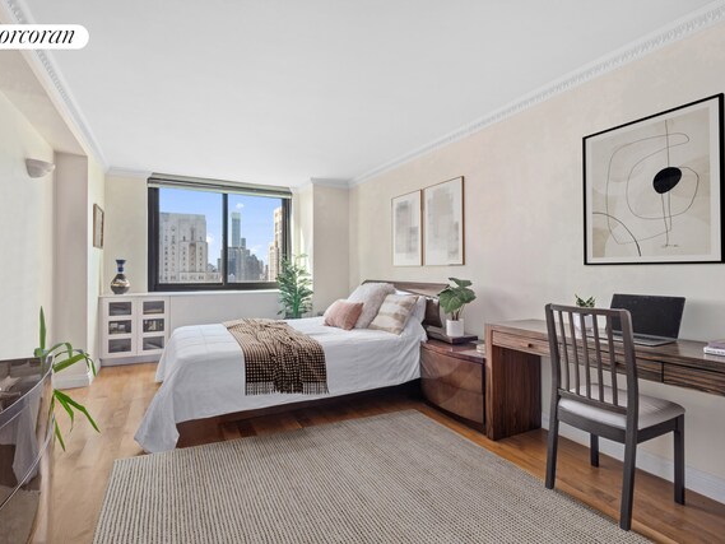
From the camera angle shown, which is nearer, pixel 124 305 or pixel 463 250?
pixel 463 250

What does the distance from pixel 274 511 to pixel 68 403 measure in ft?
3.95

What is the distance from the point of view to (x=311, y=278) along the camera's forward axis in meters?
5.52

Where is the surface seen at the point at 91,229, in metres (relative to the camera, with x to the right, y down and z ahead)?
(-2.76, -0.43, 3.99)

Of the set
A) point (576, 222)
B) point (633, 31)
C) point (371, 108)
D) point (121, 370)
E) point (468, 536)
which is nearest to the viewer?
point (468, 536)

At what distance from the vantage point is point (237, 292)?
5.35m

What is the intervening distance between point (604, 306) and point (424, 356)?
1.41 m

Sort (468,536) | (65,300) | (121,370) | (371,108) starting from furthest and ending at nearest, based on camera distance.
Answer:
(121,370)
(65,300)
(371,108)
(468,536)

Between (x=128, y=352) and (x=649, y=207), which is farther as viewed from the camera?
(x=128, y=352)

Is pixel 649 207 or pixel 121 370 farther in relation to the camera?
pixel 121 370

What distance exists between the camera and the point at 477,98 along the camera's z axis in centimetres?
298

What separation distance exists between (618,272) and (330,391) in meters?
2.11

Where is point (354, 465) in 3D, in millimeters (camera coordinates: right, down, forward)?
(-46, 1153, 2351)

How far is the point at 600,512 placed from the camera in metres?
1.90

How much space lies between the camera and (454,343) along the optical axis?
10.8 ft

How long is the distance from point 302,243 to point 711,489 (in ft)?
16.2

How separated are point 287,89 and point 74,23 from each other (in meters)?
1.22

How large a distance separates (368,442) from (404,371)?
0.84 m

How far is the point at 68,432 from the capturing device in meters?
2.78

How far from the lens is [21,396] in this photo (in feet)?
3.44

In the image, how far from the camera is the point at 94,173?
4217mm

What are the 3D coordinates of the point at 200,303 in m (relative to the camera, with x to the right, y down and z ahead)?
(-2.09, 0.41, 5.07)

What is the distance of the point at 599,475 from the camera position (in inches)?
88.5
